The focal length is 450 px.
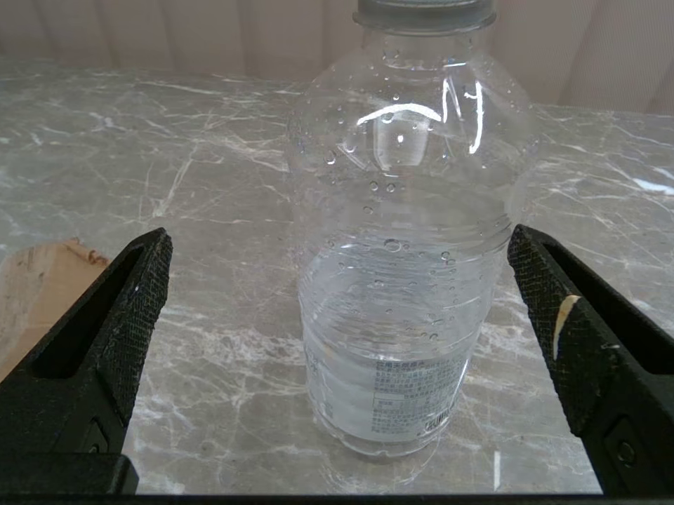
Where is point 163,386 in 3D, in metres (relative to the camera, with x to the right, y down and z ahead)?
(-0.086, 0.066, 0.219)

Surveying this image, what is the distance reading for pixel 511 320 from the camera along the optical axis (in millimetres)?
256

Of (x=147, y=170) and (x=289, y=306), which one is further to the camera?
(x=147, y=170)

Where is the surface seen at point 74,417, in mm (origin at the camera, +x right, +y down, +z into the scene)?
(-39, 25, 64)

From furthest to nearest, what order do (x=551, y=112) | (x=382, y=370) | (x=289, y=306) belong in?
(x=551, y=112) → (x=289, y=306) → (x=382, y=370)

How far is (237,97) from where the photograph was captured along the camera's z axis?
0.433 metres

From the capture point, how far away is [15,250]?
0.279 meters

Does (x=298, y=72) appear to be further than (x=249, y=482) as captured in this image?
Yes

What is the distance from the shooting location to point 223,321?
0.812ft

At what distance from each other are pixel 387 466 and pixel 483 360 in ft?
0.250

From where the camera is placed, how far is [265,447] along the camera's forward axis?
0.201 m

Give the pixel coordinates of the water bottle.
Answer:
(407, 280)

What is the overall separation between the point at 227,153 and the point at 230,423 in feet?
0.753

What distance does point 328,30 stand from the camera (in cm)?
42.4

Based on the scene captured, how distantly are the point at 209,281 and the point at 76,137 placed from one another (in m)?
0.218

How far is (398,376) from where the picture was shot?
151mm

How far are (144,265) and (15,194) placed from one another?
302mm

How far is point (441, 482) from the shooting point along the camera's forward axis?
7.65 inches
